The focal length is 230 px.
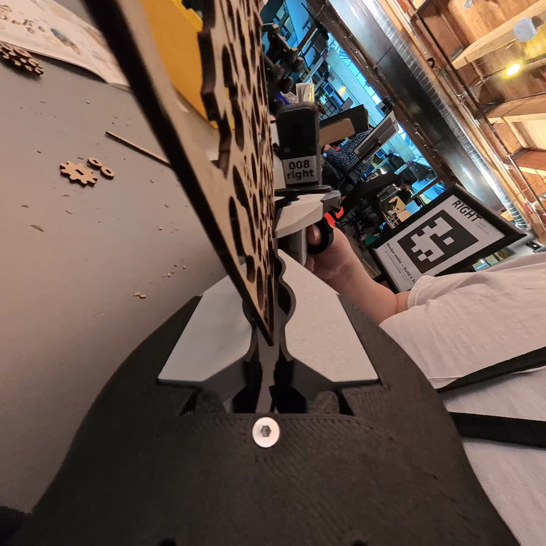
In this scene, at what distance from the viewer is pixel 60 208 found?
0.503ft

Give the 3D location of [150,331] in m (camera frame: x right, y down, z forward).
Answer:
(-0.079, 0.037, 0.147)

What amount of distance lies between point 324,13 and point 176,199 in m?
7.249

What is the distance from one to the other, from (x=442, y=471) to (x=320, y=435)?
2.6cm

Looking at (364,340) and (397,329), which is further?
(397,329)

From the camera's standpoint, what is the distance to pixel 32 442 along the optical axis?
0.298 feet

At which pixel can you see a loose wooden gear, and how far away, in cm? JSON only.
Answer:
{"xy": [78, 172], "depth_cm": 17.7}

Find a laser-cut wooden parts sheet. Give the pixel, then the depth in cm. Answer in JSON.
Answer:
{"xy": [242, 148], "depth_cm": 6.7}

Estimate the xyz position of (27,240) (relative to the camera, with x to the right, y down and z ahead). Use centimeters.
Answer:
(-13.9, -1.9, 13.0)

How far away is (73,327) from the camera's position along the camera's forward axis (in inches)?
4.77

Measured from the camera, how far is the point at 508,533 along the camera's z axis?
0.133ft

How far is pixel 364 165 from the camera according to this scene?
1.843 metres

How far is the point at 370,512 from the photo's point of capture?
40mm

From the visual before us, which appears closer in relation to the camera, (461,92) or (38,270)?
(38,270)

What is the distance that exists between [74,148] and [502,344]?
0.407m

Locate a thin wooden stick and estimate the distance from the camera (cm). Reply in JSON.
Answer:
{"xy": [136, 146], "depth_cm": 24.6}

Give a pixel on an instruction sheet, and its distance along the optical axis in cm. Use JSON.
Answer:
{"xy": [53, 38], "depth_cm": 24.6}

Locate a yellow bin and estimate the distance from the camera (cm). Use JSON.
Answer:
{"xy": [174, 50], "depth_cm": 41.4}

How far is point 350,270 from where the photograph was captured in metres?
0.335

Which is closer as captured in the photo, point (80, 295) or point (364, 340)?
point (364, 340)

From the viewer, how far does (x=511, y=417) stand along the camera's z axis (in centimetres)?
16.6

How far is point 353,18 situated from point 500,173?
4.351 m

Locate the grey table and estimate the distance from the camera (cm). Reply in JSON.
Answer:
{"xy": [74, 280], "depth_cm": 13.4}
